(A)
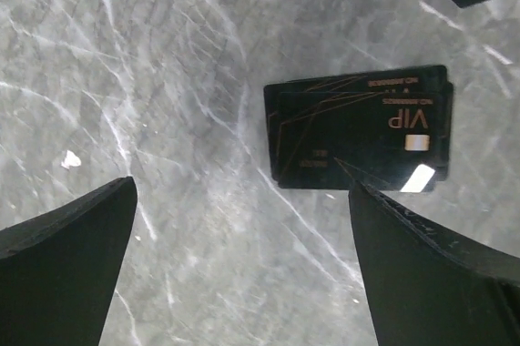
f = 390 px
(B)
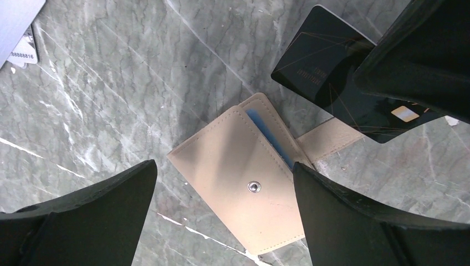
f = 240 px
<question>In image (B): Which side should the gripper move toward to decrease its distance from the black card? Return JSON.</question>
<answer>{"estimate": "right"}</answer>
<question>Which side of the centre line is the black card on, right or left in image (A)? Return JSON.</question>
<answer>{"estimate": "right"}</answer>
